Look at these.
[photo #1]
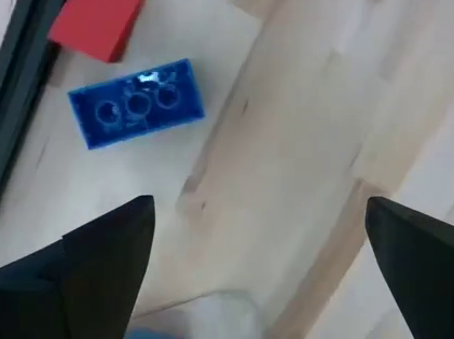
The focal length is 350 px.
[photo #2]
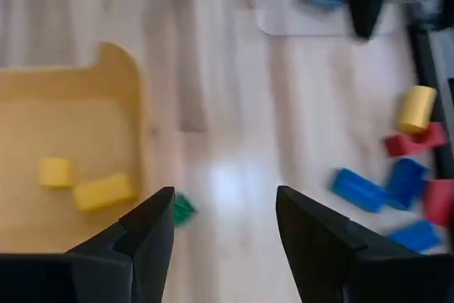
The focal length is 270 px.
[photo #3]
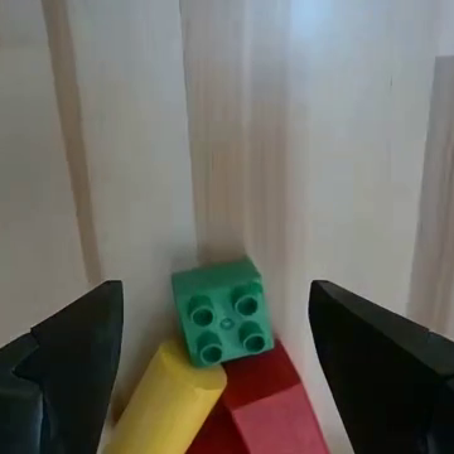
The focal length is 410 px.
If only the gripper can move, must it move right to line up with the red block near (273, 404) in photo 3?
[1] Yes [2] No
1
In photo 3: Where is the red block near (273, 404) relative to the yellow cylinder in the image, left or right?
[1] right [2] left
1
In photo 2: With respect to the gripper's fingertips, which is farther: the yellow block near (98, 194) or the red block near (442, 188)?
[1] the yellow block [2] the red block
2
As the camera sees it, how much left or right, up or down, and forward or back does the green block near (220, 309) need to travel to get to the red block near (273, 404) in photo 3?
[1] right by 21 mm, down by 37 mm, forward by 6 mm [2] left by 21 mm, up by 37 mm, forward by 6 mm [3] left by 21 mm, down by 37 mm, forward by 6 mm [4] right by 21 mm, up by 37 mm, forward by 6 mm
1
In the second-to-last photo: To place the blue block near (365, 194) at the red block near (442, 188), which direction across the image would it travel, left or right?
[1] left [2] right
2
